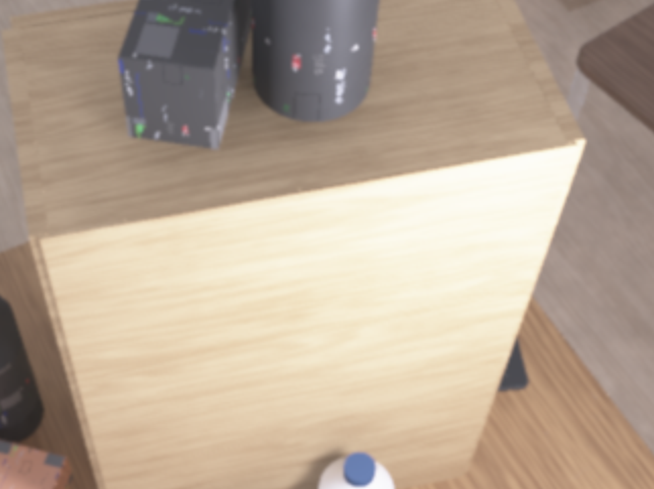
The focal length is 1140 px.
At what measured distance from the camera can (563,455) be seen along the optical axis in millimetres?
1238

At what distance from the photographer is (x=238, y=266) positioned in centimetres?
79.7

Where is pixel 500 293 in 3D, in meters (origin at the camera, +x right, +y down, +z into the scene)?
(0.138, 0.039, 0.920)

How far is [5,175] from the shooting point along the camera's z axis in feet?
7.587

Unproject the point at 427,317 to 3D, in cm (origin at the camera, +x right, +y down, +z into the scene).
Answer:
(8.0, 5.9, 92.2)

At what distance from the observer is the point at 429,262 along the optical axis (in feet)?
2.810

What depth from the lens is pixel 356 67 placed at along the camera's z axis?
75.1 cm

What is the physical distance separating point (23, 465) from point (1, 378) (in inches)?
3.91

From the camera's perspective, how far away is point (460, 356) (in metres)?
0.991

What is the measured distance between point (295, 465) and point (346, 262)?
331 mm

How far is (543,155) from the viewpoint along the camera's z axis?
783mm

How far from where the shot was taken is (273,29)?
72.1 centimetres

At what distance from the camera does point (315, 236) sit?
791 millimetres

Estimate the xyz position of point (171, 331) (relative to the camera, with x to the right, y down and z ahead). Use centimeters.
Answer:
(-11.5, 6.5, 84.3)
